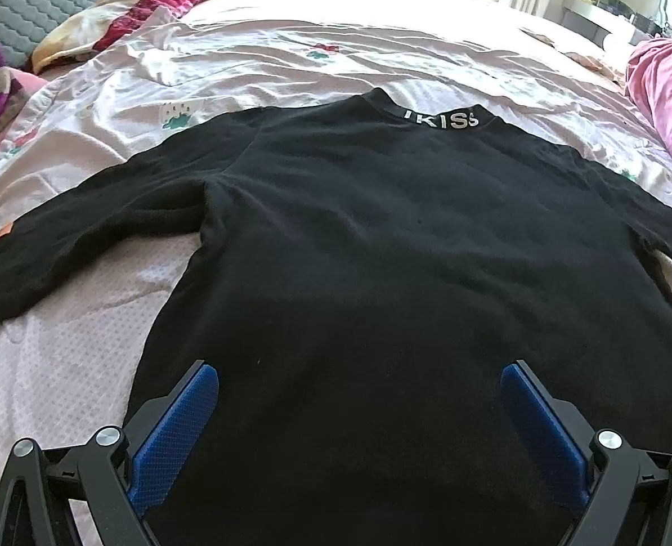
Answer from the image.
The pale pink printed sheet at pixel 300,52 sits 46 centimeters from the camera.
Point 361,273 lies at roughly 21 centimeters from the camera.
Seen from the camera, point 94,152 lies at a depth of 29 centimeters.
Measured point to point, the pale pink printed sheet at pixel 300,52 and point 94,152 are 34 centimeters apart.
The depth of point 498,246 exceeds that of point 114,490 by 19 centimeters.
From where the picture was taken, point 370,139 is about 31 centimeters away.
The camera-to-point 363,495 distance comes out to 13 centimeters.
